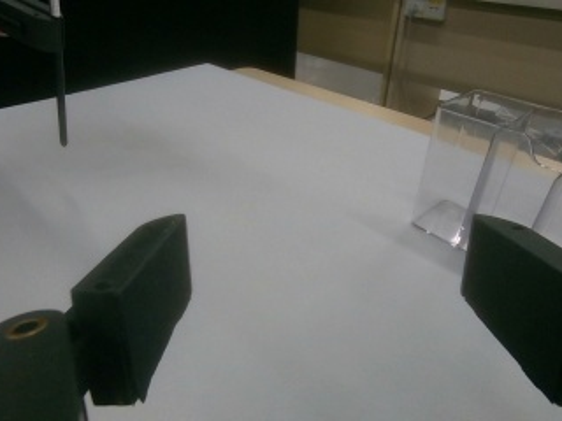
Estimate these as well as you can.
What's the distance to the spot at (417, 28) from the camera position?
~1.51 meters
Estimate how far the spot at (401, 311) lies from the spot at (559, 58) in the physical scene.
~1.43 meters
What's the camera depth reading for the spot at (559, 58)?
~1.24 meters
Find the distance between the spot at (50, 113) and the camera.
~0.51 meters
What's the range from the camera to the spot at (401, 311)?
~0.24 meters
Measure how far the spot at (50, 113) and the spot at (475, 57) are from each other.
~1.45 meters
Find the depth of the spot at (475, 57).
~1.42 meters
